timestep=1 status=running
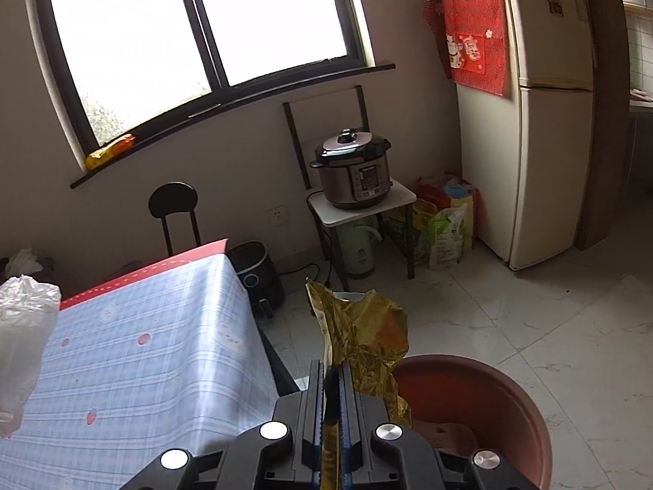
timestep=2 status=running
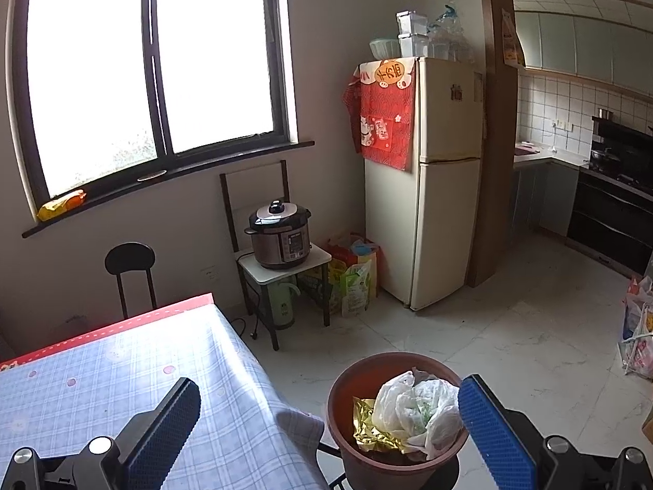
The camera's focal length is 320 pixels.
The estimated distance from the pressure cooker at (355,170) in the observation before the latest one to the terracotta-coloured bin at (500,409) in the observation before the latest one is 95.3 centimeters.
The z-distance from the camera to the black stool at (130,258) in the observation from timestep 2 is 108.2 centimeters.
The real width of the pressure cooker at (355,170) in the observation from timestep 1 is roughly 27.0 centimeters.
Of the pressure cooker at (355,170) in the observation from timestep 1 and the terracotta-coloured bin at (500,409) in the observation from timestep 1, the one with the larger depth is the pressure cooker.
